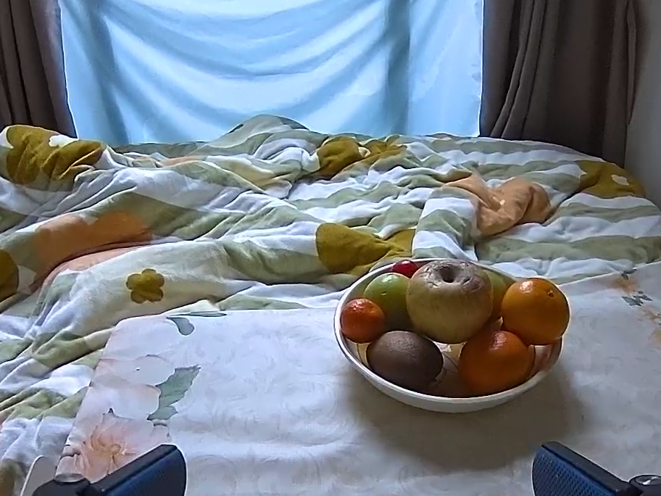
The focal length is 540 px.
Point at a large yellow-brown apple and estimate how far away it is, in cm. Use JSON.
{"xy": [450, 300], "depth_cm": 40.5}
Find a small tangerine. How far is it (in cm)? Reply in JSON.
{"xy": [361, 320], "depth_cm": 43.6}
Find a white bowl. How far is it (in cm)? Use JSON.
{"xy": [452, 404], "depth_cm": 38.1}
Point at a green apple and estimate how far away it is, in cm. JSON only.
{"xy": [386, 291], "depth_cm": 45.9}
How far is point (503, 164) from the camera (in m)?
1.246
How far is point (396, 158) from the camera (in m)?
1.190
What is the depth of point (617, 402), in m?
0.419
